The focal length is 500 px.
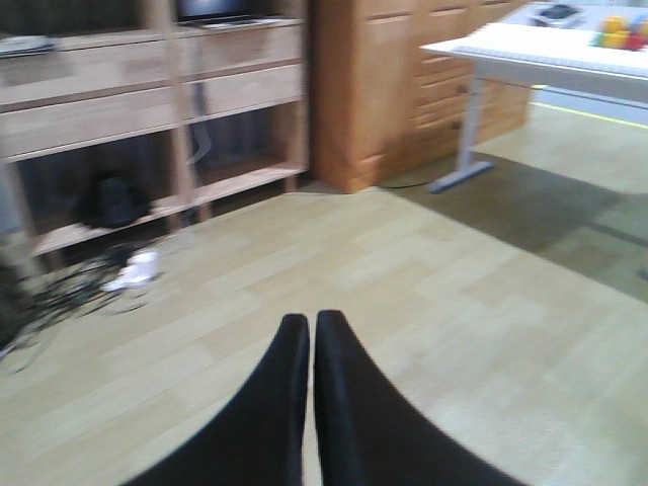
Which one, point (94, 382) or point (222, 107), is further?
point (222, 107)

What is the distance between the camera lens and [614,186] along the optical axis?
7.722 ft

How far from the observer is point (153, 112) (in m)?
1.753

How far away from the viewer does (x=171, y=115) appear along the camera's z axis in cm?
179.8

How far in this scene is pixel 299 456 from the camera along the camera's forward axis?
0.224 feet

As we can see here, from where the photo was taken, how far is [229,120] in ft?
7.639

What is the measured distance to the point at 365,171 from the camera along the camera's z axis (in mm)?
2327

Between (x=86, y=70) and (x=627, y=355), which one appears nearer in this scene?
(x=627, y=355)

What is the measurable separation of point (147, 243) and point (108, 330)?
1.421ft

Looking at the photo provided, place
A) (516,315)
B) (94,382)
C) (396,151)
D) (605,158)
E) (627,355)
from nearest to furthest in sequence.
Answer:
(94,382) → (627,355) → (516,315) → (396,151) → (605,158)

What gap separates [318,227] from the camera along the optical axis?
2.054 metres

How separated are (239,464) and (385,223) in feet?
6.665

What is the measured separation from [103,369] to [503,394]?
984 mm

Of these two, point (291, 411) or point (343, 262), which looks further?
point (343, 262)

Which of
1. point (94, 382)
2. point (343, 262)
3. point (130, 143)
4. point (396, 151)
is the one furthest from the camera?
point (396, 151)

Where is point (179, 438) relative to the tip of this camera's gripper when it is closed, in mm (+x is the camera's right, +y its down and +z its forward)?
(-281, 425, 930)

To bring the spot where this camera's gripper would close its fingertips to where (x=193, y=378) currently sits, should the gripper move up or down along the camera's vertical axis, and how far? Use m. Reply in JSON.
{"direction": "down", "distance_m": 0.344}

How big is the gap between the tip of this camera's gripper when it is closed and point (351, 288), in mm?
1571

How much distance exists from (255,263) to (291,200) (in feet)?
2.278

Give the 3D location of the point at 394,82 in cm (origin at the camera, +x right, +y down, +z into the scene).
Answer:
(35.0, -60.9, 221.9)

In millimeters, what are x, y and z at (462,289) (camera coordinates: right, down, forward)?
(484, 226, 1655)

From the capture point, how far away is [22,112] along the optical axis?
4.924ft

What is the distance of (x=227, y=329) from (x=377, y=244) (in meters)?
0.771

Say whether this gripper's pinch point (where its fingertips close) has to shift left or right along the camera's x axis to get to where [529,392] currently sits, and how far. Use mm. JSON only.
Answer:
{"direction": "right", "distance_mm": 533}

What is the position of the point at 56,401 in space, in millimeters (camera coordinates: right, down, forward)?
(-585, 410, 1143)

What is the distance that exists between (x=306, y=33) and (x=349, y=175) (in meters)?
0.636

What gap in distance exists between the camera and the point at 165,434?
3.487ft
